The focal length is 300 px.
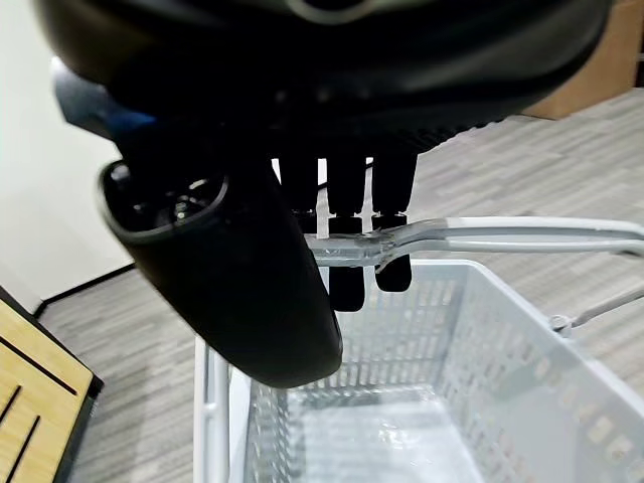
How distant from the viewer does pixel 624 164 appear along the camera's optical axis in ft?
3.943

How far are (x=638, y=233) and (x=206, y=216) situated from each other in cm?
16.1

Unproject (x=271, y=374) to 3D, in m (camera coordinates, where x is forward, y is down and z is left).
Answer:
(0.076, 0.031, 0.012)

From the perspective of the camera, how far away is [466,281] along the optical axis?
1.060 ft

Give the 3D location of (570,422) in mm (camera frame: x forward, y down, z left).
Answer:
(233, 133, -194)

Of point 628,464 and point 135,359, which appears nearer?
point 628,464

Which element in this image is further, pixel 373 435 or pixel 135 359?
pixel 135 359

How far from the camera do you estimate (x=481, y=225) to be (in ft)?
0.354

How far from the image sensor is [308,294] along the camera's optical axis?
0.220 feet

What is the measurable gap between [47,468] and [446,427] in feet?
3.450

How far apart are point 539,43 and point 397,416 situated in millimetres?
377

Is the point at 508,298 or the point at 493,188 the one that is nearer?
the point at 508,298

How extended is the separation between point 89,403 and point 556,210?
1.818m

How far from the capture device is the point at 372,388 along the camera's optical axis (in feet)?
1.226

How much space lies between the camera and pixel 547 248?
120mm

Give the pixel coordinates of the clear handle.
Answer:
(484, 232)

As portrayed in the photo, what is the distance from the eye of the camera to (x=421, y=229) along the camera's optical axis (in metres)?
0.105

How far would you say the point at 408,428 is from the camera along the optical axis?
33.7 centimetres
